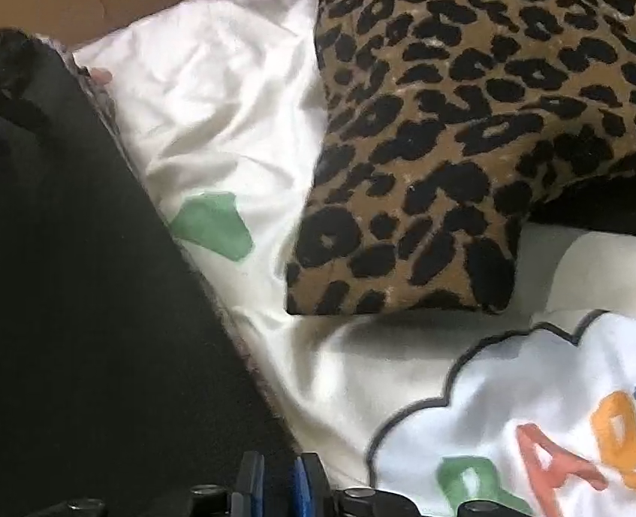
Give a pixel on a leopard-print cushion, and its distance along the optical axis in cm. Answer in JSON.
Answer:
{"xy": [499, 102], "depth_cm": 22.2}

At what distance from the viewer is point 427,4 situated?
0.825ft

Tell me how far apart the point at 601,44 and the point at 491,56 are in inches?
2.25

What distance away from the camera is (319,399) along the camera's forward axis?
0.673ft

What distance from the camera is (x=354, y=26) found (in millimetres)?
272

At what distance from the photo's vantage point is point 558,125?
0.674 feet

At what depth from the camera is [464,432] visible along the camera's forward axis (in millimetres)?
192

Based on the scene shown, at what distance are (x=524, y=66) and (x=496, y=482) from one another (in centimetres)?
17.5

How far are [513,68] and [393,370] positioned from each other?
0.143 metres

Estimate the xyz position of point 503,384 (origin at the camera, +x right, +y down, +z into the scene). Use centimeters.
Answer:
(7.0, 4.5, 19.7)

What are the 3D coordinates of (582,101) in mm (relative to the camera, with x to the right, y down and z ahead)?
(113, -70, 215)

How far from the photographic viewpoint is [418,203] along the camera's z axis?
0.667 feet

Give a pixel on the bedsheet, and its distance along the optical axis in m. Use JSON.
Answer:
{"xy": [589, 438], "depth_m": 0.181}

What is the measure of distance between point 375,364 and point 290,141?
14.8 cm

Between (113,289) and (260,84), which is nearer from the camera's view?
(113,289)

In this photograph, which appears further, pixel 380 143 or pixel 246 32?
pixel 246 32

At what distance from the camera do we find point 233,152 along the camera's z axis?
315 mm

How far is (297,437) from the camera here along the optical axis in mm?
199

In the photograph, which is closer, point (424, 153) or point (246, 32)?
point (424, 153)
